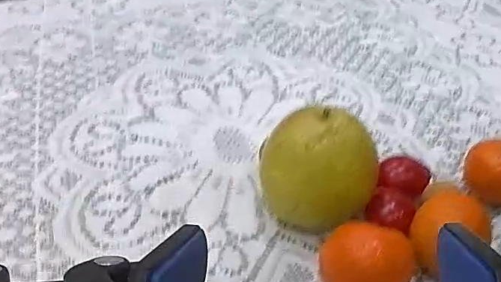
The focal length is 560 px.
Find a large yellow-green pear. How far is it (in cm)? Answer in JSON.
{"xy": [319, 168], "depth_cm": 27.1}
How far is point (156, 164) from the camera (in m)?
0.337
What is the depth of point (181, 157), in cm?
34.7
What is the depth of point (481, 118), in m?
0.416
